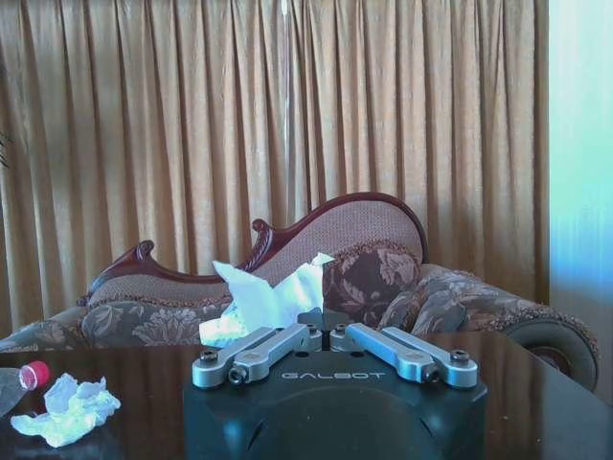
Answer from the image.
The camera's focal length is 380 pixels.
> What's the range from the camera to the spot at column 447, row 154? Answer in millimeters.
2380 millimeters
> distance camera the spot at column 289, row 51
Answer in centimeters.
228.4 centimeters
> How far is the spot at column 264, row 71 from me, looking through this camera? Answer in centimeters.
228.4 centimeters
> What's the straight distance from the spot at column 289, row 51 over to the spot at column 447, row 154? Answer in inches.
46.5 inches
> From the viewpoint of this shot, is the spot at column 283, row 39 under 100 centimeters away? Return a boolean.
False
